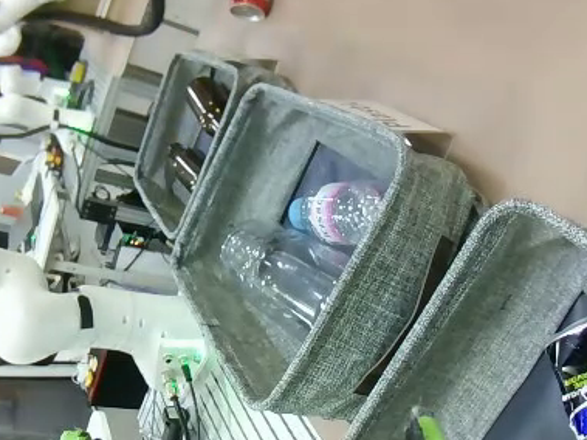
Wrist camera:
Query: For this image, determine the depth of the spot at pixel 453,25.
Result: Roughly 47.1 centimeters
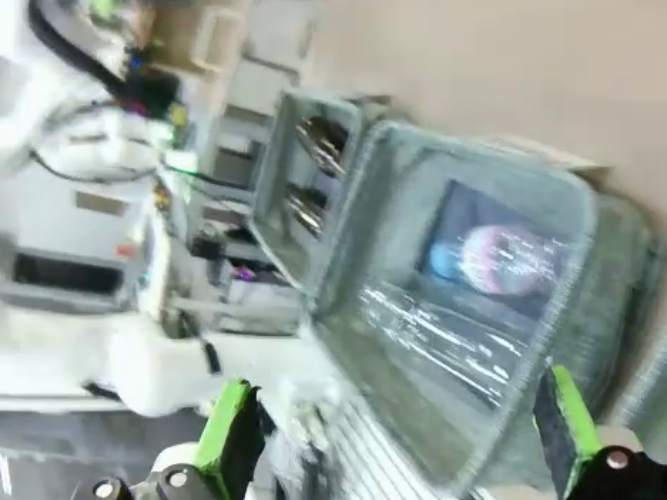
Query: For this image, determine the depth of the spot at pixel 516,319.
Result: Roughly 41.0 centimeters
